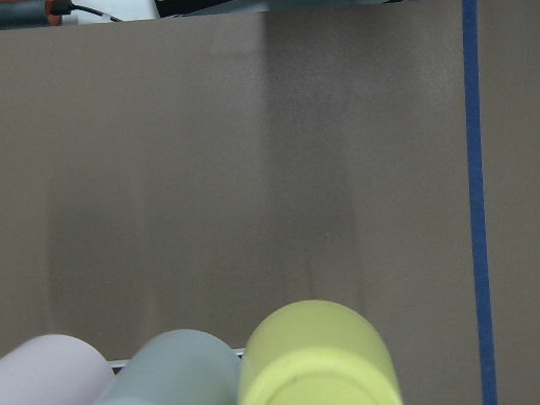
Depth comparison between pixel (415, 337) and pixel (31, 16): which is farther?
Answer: Pixel (31, 16) lies farther out.
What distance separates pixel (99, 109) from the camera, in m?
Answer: Somewhere near 0.374 metres.
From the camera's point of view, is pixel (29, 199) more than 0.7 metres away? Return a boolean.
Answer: false
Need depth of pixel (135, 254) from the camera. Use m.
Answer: The camera is 0.361 metres from pixel (135, 254).
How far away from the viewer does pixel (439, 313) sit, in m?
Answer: Roughly 0.337 metres from the viewpoint.
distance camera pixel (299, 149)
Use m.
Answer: It's roughly 0.356 metres from the lens.
